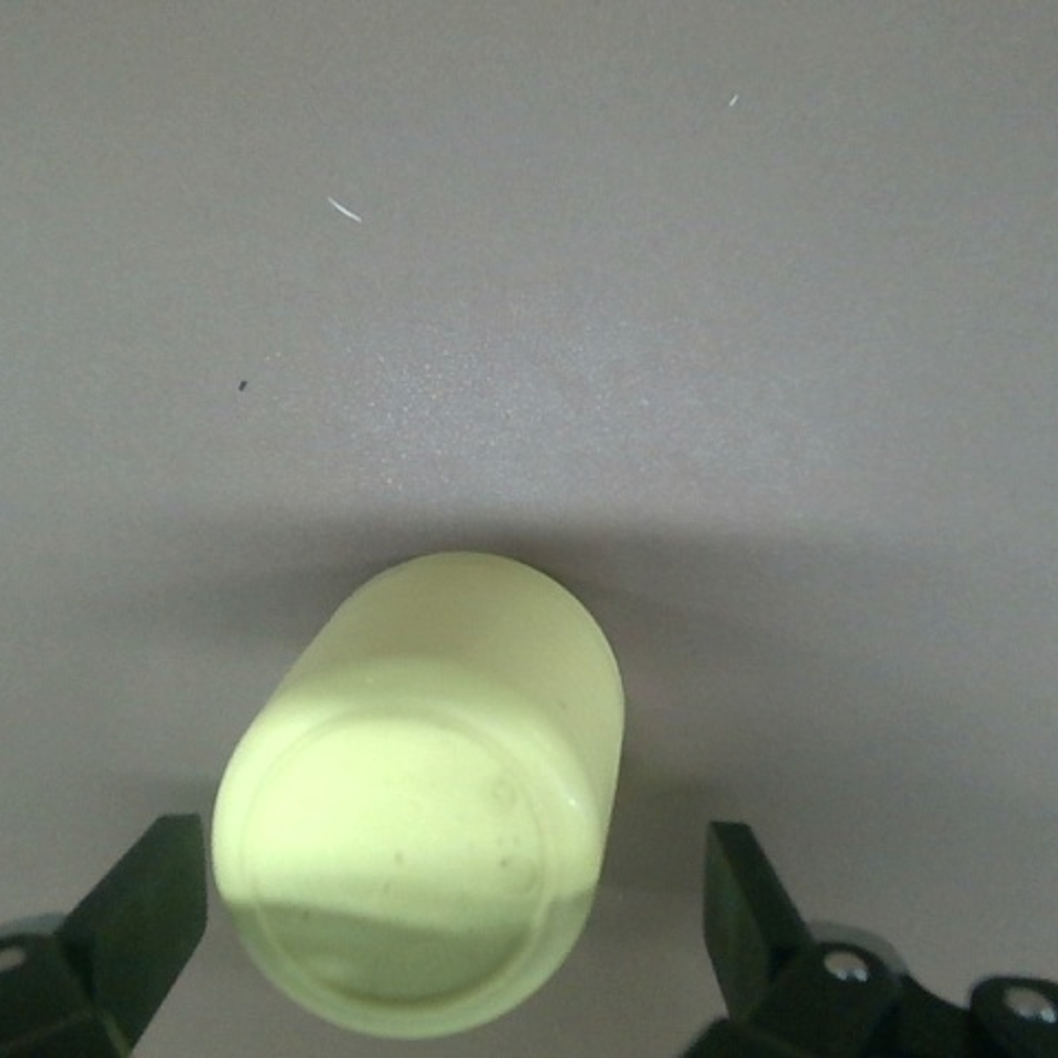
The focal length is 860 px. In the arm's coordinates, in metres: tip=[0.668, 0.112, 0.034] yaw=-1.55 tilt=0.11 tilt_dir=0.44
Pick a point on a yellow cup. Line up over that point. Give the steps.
Yellow cup: at (413, 810)
Spot straight below the gripper: (463, 842)
Error right in the image ≈ -0.001 m
Error up in the image ≈ 0.023 m
Image right, in the arm's axes = (cos(yaw), sin(yaw)) = (cos(-1.55), sin(-1.55)) = (0.021, -1.000)
Image up, in the arm's axes = (-sin(yaw), cos(yaw)) = (1.000, 0.021)
Move = error right · image right + error up · image up = -0.001 · (0.021, -1.000) + 0.023 · (1.000, 0.021) = (0.023, 0.001) m
Goal = tip + move = (0.668, 0.112) + (0.023, 0.001) = (0.691, 0.113) m
Length of the move = √(0.023² + 0.001²) = 0.023 m
Lined up before moving (within 0.02 m)? 0.023 ≥ 0.02, so no
